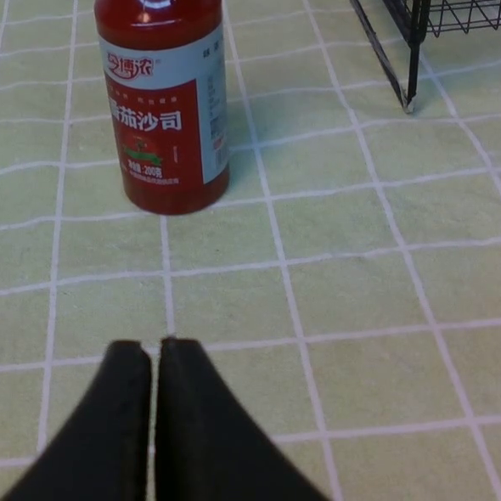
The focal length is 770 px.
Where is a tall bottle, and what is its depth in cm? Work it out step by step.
Pixel: (157, 2)
Edge pixels: (101, 54), (224, 47)
Apparent span = √((224 − 101)² + (54 − 47)²) = 123 px
True span ≈ 4.9 cm
Depth = focal length × true span / apparent span = 770 × 4.9 / 123 = 30.7 cm
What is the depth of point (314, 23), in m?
0.458
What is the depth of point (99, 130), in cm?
40.5
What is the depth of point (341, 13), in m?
0.462
